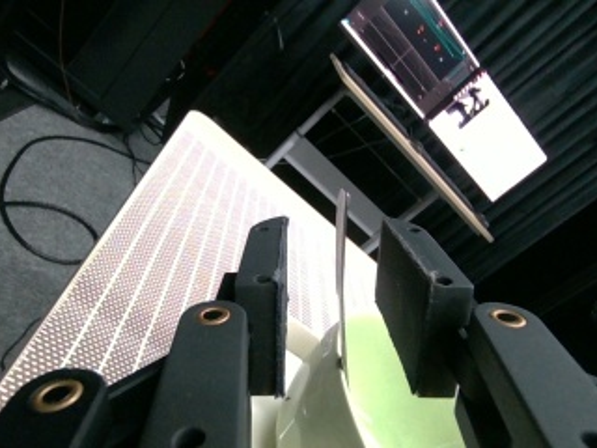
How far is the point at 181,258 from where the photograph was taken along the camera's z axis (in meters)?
0.241

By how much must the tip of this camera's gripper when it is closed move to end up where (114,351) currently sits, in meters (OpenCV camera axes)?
(-0.086, 0.046, 0.055)

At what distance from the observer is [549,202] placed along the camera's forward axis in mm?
2485

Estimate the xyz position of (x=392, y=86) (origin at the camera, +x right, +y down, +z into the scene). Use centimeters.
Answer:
(44.1, -64.3, 189.6)

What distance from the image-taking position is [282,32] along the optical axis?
210.2 centimetres

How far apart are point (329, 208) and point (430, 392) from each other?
250.9 cm

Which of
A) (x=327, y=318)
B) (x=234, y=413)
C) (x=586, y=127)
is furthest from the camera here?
(x=586, y=127)

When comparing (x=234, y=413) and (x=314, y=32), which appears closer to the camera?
(x=234, y=413)

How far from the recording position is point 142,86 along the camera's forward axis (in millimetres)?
1422

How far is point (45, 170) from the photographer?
1181mm

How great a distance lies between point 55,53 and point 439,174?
62.90 inches

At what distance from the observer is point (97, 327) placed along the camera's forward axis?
0.171 metres

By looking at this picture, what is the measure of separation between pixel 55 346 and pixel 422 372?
0.138 m

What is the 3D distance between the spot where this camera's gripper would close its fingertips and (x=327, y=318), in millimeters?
224

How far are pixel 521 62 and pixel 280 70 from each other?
50.55 inches

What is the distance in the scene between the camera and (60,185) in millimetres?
1184

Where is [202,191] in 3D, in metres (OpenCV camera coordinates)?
(-0.074, -0.025, 0.313)

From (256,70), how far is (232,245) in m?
2.091

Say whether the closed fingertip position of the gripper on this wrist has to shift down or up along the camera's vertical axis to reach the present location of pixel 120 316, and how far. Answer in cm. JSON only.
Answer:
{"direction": "down", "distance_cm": 3.4}

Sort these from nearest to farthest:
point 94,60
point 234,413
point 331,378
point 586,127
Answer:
point 234,413 < point 331,378 < point 94,60 < point 586,127

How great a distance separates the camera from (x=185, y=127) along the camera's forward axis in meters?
0.368

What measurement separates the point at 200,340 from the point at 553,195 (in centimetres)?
288.1

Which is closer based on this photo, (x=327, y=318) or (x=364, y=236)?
(x=327, y=318)

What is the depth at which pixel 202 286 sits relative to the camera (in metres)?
0.239

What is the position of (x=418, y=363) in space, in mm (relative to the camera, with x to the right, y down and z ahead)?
(23, 27, 78)

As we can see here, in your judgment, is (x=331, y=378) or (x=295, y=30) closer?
(x=331, y=378)

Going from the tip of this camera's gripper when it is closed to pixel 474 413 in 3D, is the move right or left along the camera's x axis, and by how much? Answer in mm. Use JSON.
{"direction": "right", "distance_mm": 20}
